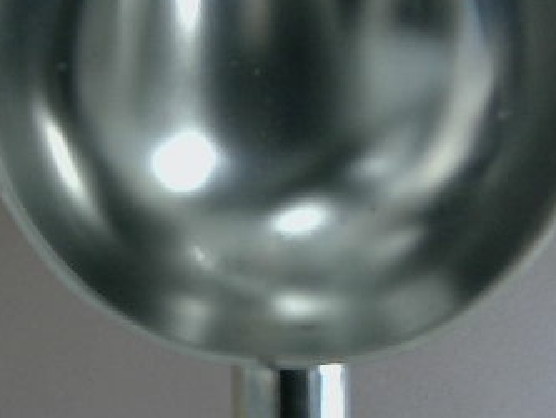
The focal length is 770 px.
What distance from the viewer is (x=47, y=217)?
0.109m

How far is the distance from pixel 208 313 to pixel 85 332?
0.226m

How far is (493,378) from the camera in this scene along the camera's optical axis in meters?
0.366

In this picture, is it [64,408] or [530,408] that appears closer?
[64,408]

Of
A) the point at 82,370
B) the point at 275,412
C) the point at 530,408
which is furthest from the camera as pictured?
the point at 530,408

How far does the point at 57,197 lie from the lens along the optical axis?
0.358ft

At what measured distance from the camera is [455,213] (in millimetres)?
120

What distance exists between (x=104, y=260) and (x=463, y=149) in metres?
0.058

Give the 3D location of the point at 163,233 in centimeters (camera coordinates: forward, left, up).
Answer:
(11.2, 1.7, -0.4)

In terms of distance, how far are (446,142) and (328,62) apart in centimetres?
2.2

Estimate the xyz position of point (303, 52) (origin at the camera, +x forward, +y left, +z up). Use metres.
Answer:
(0.117, -0.004, 0.024)

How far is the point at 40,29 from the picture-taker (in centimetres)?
10.9

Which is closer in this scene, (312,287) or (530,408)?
(312,287)

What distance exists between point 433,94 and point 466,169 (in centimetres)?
1.3

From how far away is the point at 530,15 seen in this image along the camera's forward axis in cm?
13.7

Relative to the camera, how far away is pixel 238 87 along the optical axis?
11.5 cm

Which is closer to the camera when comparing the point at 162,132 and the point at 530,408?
the point at 162,132

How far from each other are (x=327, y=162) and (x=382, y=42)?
21mm

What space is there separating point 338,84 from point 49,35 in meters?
0.044

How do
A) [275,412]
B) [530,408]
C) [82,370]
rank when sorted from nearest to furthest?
[275,412]
[82,370]
[530,408]

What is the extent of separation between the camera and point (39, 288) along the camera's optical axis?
315 mm

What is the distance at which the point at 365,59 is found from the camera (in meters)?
0.119

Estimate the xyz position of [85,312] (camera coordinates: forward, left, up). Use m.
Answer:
(0.321, 0.081, -0.043)
